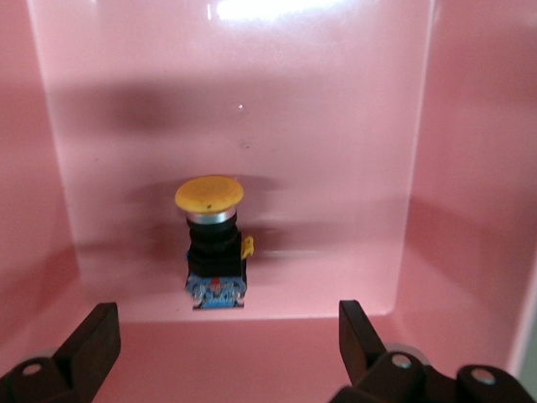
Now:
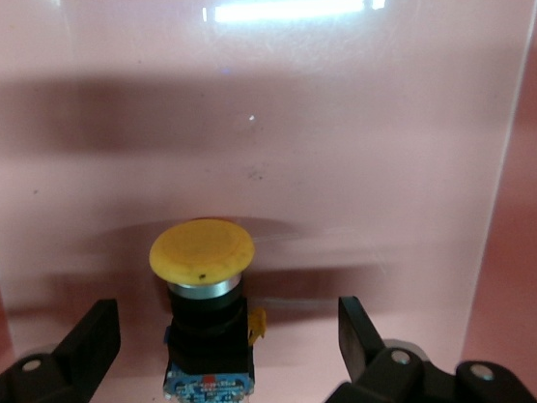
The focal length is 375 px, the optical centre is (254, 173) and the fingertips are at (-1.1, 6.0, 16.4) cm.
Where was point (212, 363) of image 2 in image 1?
[218, 269]
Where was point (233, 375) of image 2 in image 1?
[231, 278]
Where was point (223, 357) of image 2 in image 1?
[224, 264]
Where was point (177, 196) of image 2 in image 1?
[192, 161]
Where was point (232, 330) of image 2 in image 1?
[230, 247]
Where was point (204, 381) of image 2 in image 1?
[212, 282]
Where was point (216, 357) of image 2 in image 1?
[219, 265]
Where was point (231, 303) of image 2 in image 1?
[228, 228]
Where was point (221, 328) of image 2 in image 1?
[222, 245]
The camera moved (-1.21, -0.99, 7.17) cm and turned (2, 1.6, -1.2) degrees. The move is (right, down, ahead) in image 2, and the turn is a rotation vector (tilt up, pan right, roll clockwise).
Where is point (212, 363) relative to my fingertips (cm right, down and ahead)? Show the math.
Same point in image 1: (218, 269)
Lens distortion: small
Corrected for the turn = (218, 269) rotated by (-2, -1.6, 1.2) degrees = (205, 283)
Disparity in y = 283 − 363 = -80 px
Pixels from centre = 283 − 173 = 110 px
Depth = (focal length × move down − pixels from centre × move ahead) ÷ disparity = (375 × (-0.99) − 110 × 7.17) ÷ (-80) = (-371.25 − 788.7) ÷ (-80) = -1159.95 ÷ (-80) = 14.5 cm
Right of the camera = (x − centre x) × depth ÷ focal length = (212 − 254) × 14.5 ÷ 375 = -1.6 cm
Down from the camera = (y − centre y) × depth ÷ focal length = (363 − 173) × 14.5 ÷ 375 = 7.3 cm
Offset = (right, down, depth) − fingertips = (-1.6, 7.3, 14.5) − (-1.1, 6.0, 16.4) = (-0.5, 1.3, -1.9) cm
Between the fingers? maybe
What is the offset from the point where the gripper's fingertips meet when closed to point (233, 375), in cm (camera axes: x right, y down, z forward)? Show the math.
Same point in image 1: (231, 278)
Lens distortion: small
Corrected for the turn = (231, 278) rotated by (-2, -1.6, 1.2) degrees = (218, 292)
Disparity in y = 292 − 375 = -83 px
Pixels from centre = 292 − 173 = 119 px
Depth = (focal length × move down − pixels from centre × move ahead) ÷ disparity = (375 × (-0.99) − 119 × 7.17) ÷ (-83) = (-371.25 − 853.23) ÷ (-83) = -1224.48 ÷ (-83) = 14.8 cm
Right of the camera = (x − centre x) × depth ÷ focal length = (233 − 254) × 14.8 ÷ 375 = -0.8 cm
Down from the camera = (y − centre y) × depth ÷ focal length = (375 − 173) × 14.8 ÷ 375 = 8.0 cm
Offset = (right, down, depth) − fingertips = (-0.8, 8.0, 14.8) − (-1.1, 6.0, 16.4) = (0.3, 2.0, -1.6) cm
Between the fingers? no
